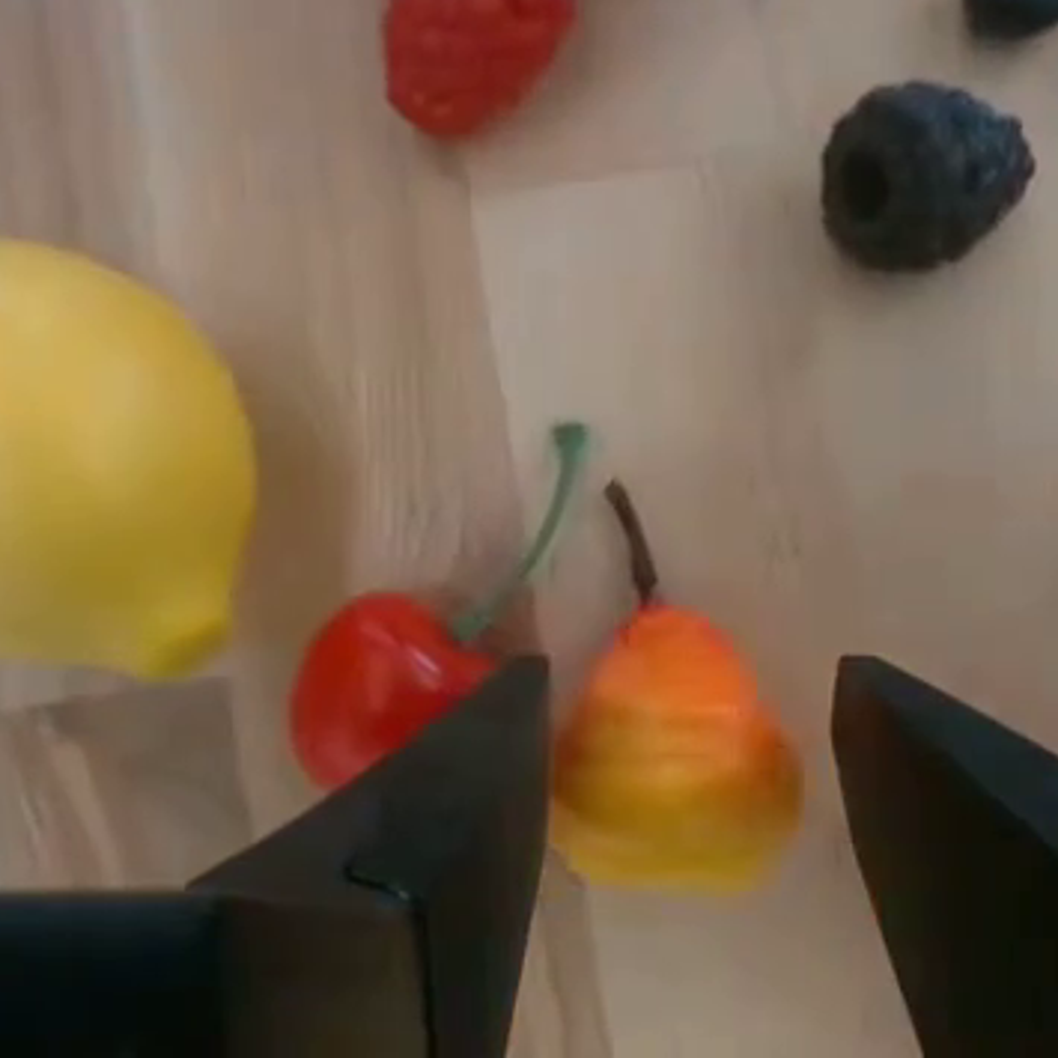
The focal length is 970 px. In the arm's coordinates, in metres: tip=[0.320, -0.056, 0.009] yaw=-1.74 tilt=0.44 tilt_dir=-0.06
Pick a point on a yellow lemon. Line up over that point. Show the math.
Yellow lemon: pixel (25, 448)
Where the gripper would land: (709, 698)
Gap right in the picture ≈ -0.066 m
Gap up in the picture ≈ 0.026 m
Picture right, in the arm's axes = (cos(yaw), sin(yaw)) = (cos(-1.74), sin(-1.74)) = (-0.168, -0.986)
Picture up, in the arm's axes = (-sin(yaw), cos(yaw)) = (0.986, -0.168)
Move = gap right × picture right + gap up × picture up = -0.066 × (-0.168, -0.986) + 0.026 × (0.986, -0.168) = (0.037, 0.061) m
Goal = tip + move = (0.320, -0.056) + (0.037, 0.061) = (0.357, 0.005) m
Distance to move = √(0.037² + 0.061²) = 0.071 m
Lined up before the move (within 0.02 m)? 0.071 ≥ 0.02, so no
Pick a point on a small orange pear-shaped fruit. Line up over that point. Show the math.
Small orange pear-shaped fruit: pixel (669, 767)
Where the gripper would land: (709, 698)
Gap right in the picture ≈ -0.004 m
Gap up in the picture ≈ -0.007 m
Picture right, in the arm's axes = (cos(yaw), sin(yaw)) = (cos(-1.74), sin(-1.74)) = (-0.168, -0.986)
Picture up, in the arm's axes = (-sin(yaw), cos(yaw)) = (0.986, -0.168)
Move = gap right × picture right + gap up × picture up = -0.004 × (-0.168, -0.986) + (-0.007) × (0.986, -0.168) = (-0.006, 0.005) m
Goal = tip + move = (0.320, -0.056) + (-0.006, 0.005) = (0.314, -0.051) m
Distance to move = √((-0.006)² + 0.005²) = 0.008 m
Lined up before the move (within 0.02 m)? 0.008 < 0.02, so yes
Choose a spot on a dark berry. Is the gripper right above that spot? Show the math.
Dark berry: pixel (925, 171)
Where the gripper would land: (709, 698)
Gap right in the picture ≈ 0.027 m
Gap up in the picture ≈ 0.061 m
Picture right, in the arm's axes = (cos(yaw), sin(yaw)) = (cos(-1.74), sin(-1.74)) = (-0.168, -0.986)
Picture up, in the arm's axes = (-sin(yaw), cos(yaw)) = (0.986, -0.168)
Move = gap right × picture right + gap up × picture up = 0.027 × (-0.168, -0.986) + 0.061 × (0.986, -0.168) = (0.056, -0.037) m
Goal = tip + move = (0.320, -0.056) + (0.056, -0.037) = (0.376, -0.093) m
Distance to move = √(0.056² + (-0.037)²) = 0.067 m
Lined up (within 0.02 m)? 0.067 ≥ 0.02, so no
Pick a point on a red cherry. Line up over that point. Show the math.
Red cherry: pixel (377, 686)
Where the gripper would land: (709, 698)
Gap right in the picture ≈ -0.038 m
Gap up in the picture ≈ 0.002 m
Picture right, in the arm's axes = (cos(yaw), sin(yaw)) = (cos(-1.74), sin(-1.74)) = (-0.168, -0.986)
Picture up, in the arm's axes = (-sin(yaw), cos(yaw)) = (0.986, -0.168)
Move = gap right × picture right + gap up × picture up = -0.038 × (-0.168, -0.986) + 0.002 × (0.986, -0.168) = (0.008, 0.037) m
Goal = tip + move = (0.320, -0.056) + (0.008, 0.037) = (0.328, -0.019) m
Distance to move = √(0.008² + 0.037²) = 0.038 m
Lined up before the move (within 0.02 m)? 0.038 ≥ 0.02, so no
